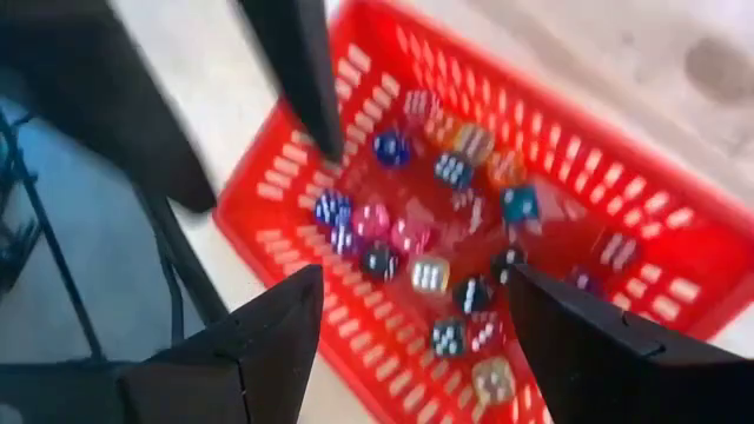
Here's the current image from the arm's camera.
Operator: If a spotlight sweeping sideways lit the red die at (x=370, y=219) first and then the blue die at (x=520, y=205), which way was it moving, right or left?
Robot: right
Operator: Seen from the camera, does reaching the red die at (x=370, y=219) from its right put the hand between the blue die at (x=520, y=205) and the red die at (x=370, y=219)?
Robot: yes
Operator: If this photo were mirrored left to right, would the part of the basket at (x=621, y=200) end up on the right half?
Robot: no
